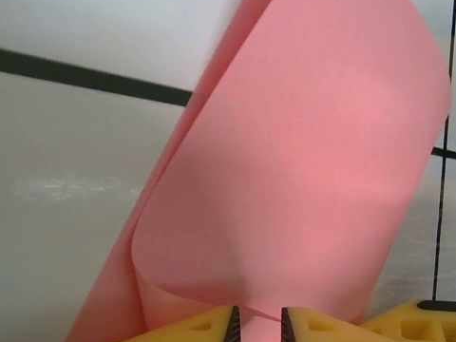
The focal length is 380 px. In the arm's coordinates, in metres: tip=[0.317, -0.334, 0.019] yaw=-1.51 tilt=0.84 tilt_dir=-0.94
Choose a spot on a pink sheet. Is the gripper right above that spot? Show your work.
Pink sheet: at (273, 202)
Where the gripper would land: (237, 312)
Offset right in the image ≈ 0.013 m
Offset up in the image ≈ 0.028 m
Image right, in the arm's axes = (cos(yaw), sin(yaw)) = (cos(-1.51), sin(-1.51)) = (0.061, -0.998)
Image up, in the arm's axes = (-sin(yaw), cos(yaw)) = (0.998, 0.061)
Move = offset right · image right + offset up · image up = 0.013 · (0.061, -0.998) + 0.028 · (0.998, 0.061) = (0.029, -0.011) m
Goal = tip + move = (0.317, -0.334) + (0.029, -0.011) = (0.346, -0.345) m
Distance to move = √(0.029² + (-0.011)²) = 0.031 m
Lined up (within 0.02 m)? 0.031 ≥ 0.02, so no
